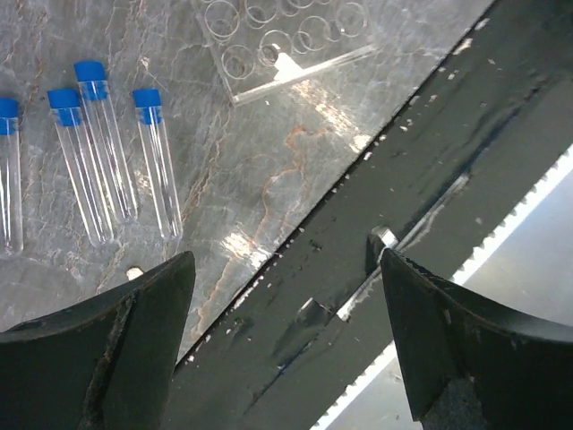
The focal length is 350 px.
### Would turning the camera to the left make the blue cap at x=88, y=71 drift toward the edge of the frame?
no

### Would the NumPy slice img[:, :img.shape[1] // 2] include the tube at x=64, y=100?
yes

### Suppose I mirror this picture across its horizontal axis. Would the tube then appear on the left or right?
left

